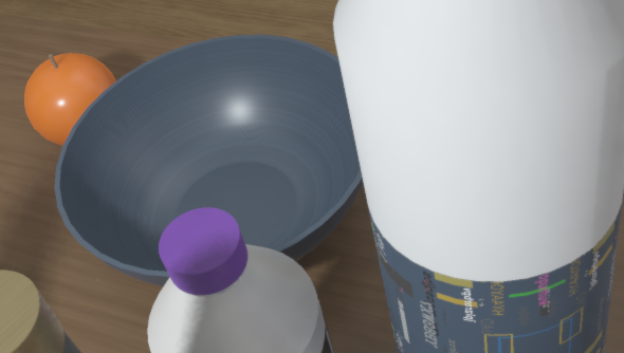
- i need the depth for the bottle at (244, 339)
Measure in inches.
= 12.9
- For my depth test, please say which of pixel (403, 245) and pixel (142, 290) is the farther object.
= pixel (142, 290)
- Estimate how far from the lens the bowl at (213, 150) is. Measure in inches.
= 22.6
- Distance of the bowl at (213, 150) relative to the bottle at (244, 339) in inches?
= 10.2
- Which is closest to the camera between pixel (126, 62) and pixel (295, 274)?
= pixel (295, 274)
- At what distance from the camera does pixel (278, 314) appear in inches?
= 13.2
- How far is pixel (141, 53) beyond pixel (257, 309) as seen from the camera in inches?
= 13.3
